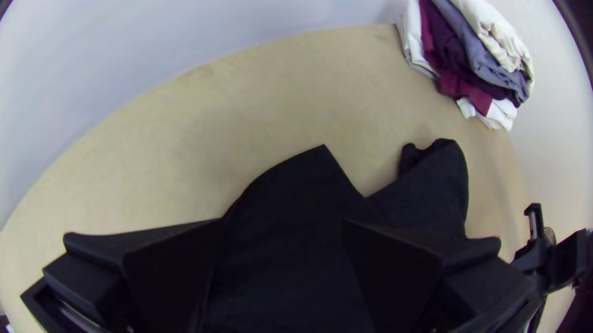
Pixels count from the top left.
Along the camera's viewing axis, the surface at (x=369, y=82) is 23.7cm out.
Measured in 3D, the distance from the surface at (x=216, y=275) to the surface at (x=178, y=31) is 27.7cm.
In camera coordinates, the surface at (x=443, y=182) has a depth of 16.1cm.
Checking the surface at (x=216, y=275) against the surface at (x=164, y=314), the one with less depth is the surface at (x=164, y=314).
